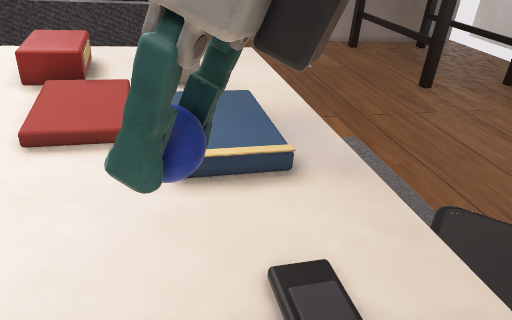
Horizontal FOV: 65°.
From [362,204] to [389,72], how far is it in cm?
226.9

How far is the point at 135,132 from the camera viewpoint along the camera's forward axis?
0.507 ft

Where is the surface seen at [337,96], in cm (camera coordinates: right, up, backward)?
(41.5, 32.3, -205.6)

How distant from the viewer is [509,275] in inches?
24.04

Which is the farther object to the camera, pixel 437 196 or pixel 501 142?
pixel 501 142

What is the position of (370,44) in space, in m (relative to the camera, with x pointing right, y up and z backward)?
(0.899, 0.906, -3.171)

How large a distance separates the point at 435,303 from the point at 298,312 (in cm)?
12.1

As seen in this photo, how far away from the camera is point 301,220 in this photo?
0.41 m

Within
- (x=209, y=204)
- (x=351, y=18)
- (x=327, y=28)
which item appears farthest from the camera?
(x=351, y=18)

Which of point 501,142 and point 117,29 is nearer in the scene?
point 117,29

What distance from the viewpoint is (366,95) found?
210.2 cm

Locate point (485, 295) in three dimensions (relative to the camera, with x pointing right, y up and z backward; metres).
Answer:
(0.192, -0.114, -0.339)

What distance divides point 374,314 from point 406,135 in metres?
1.50

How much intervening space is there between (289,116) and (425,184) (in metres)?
0.89

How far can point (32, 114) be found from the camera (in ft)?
1.74

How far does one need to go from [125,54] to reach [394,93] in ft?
5.40

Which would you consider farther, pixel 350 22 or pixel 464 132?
pixel 350 22

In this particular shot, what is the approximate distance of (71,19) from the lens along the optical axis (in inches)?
56.25

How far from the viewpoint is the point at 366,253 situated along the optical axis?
1.226 feet

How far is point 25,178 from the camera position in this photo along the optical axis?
44.0cm

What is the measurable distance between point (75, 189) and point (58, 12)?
1.23 metres

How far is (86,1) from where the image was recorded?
1.42 m

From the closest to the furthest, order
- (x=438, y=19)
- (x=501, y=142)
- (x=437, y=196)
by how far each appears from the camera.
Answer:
(x=437, y=196) → (x=501, y=142) → (x=438, y=19)
